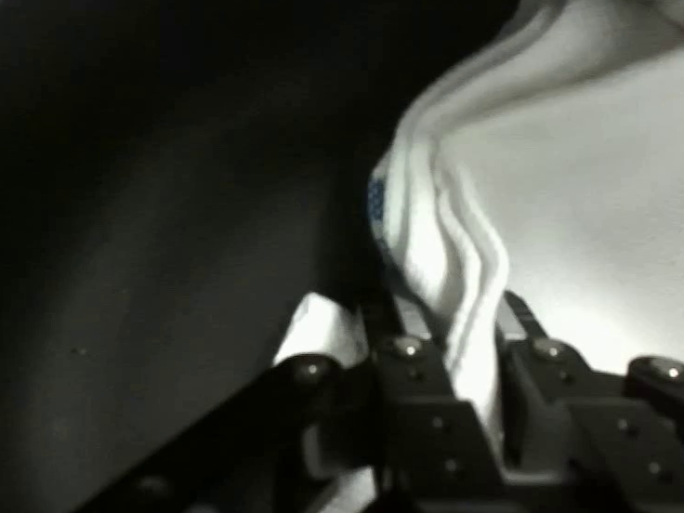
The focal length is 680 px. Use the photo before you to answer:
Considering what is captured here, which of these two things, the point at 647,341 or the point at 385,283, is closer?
the point at 385,283

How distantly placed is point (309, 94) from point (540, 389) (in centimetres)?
9.1

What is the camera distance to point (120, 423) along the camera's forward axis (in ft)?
0.62

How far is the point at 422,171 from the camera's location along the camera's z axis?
0.16 meters

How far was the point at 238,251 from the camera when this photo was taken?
180mm

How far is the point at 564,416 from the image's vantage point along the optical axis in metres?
0.11

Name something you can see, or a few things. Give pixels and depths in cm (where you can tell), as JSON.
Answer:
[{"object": "pot", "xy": [86, 260]}, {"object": "white cloth", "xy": [672, 177], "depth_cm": 18.4}]

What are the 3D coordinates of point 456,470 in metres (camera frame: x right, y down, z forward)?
(0.015, 0.028, 0.091)

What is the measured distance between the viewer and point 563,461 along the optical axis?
0.11 metres

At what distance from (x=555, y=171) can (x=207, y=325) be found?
10.0 cm

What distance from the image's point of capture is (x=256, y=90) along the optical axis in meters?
0.16

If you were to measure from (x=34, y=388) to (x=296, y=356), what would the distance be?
95 millimetres

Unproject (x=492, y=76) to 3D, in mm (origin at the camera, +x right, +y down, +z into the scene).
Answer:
(37, -44, 168)

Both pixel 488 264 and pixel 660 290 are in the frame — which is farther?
pixel 660 290

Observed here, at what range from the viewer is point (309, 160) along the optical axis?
0.17m

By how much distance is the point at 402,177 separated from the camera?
0.17 meters

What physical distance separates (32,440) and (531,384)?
0.14 meters
